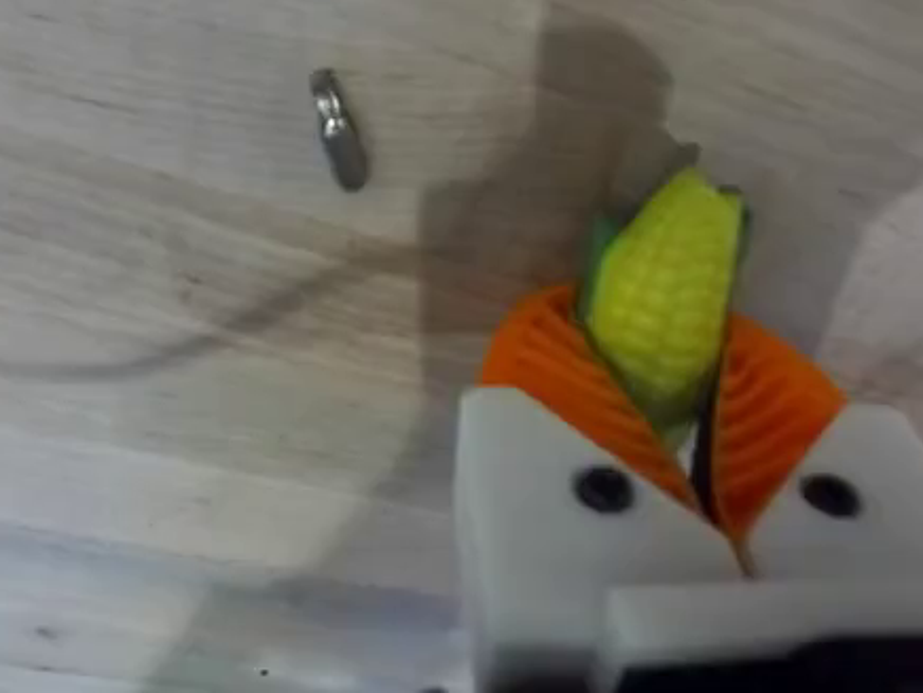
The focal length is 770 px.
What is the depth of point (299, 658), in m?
0.271
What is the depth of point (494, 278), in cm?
19.3
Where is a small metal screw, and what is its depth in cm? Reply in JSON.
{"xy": [337, 132], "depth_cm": 17.1}
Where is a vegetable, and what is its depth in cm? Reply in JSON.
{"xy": [665, 291], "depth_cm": 17.2}
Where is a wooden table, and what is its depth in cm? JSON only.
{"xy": [49, 208], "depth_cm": 17.8}
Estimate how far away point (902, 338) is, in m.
0.207
